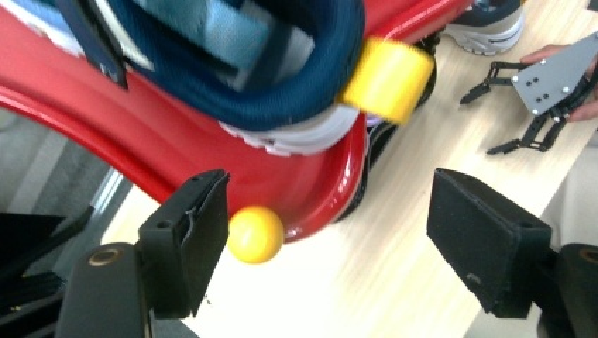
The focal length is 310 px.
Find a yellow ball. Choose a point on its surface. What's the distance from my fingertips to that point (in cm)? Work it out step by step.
Where the fingertips would meet: at (325, 189), depth ~ 11.4 cm
Yellow ball: at (255, 234), depth ~ 15.7 cm
Ahead = object depth - fingertip depth = 15.7 - 11.4 = 4.3 cm
Right of the fingertips ~ -3.2 cm
Down from the fingertips ~ 2.6 cm
Distance = sqrt(ahead**2 + right**2 + down**2) = sqrt(4.3**2 + (-3.2)**2 + 2.6**2) = 6.0 cm
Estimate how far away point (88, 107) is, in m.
0.168
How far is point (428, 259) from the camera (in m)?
0.459
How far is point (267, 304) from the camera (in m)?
0.502
